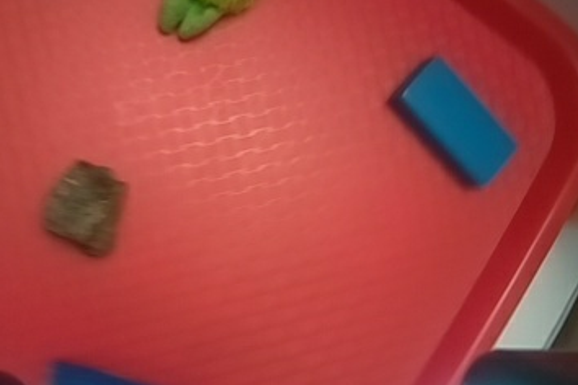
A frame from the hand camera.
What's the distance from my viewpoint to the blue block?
10.5 in
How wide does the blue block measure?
1.3 in
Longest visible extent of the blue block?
2.7 in
